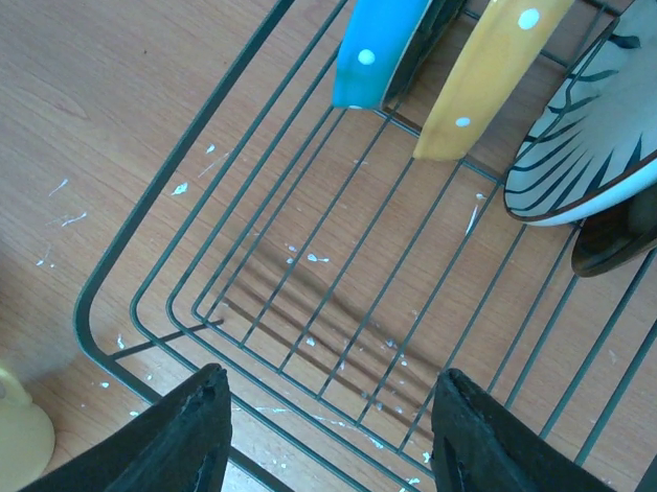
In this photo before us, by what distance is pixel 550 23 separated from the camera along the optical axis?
146mm

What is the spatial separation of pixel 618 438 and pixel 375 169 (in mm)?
247

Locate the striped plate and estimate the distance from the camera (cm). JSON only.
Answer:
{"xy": [590, 140], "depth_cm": 22.9}

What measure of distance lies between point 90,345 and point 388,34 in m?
0.191

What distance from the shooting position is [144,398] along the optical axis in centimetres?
17.6

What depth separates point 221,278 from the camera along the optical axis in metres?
0.300

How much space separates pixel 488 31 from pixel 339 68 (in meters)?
0.071

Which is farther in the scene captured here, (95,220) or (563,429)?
(95,220)

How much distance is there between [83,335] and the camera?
0.604 feet

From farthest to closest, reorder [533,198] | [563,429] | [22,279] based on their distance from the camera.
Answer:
[22,279], [563,429], [533,198]

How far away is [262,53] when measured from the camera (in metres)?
0.323

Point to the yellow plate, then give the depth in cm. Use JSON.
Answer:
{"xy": [485, 72], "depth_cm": 16.0}

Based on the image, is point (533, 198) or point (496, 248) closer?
point (533, 198)

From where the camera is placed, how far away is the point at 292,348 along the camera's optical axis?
28.8 cm

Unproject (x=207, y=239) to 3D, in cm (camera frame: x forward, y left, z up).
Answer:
(29.4, 8.7, 0.5)

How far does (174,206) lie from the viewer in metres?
0.309

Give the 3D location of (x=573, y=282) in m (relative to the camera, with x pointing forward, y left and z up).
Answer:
(0.285, -0.172, -0.026)

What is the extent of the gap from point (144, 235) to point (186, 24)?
0.176m

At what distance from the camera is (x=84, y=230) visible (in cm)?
31.0

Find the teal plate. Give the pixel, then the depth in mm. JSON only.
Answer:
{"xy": [376, 46], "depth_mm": 179}
